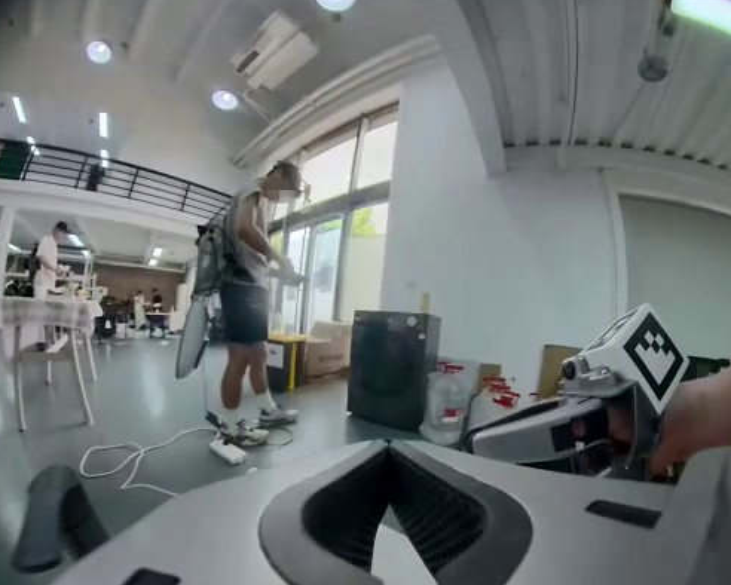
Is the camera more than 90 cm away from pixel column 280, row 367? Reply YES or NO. YES
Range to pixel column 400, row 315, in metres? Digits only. 1.518
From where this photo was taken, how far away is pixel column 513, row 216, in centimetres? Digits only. 184.6
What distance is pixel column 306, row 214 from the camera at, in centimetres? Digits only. 409.9
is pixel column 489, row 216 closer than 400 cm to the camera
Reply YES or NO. YES
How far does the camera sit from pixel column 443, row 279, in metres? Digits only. 2.188
